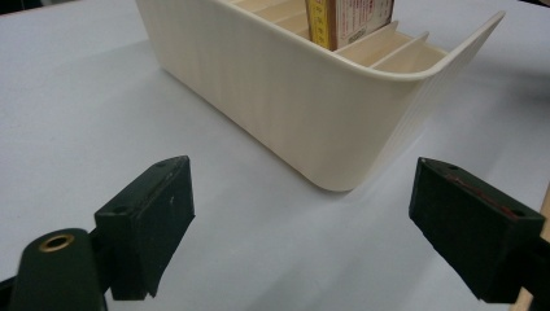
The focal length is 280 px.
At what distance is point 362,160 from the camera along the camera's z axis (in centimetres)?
21.0

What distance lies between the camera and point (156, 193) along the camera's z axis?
0.247ft

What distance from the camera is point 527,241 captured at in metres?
0.062

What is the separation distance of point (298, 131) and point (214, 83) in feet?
0.350

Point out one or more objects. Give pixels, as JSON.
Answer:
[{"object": "box", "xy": [350, 20]}]

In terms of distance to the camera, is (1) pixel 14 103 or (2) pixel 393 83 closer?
(2) pixel 393 83

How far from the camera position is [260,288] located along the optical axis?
19.6cm

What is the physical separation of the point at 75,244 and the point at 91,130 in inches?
10.24

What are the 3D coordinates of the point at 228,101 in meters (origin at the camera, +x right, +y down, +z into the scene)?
(-0.045, -0.053, 0.276)

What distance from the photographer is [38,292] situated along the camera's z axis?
0.048 meters

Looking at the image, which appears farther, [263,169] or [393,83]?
[263,169]

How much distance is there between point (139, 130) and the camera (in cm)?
28.2

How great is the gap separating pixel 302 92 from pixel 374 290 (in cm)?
15.1

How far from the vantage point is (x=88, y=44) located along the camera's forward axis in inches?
14.70

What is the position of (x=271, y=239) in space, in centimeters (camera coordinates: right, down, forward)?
(-0.3, 6.6, 22.1)

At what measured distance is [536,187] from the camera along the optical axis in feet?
0.907

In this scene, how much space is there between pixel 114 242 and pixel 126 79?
0.322 metres

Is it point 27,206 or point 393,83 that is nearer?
point 393,83
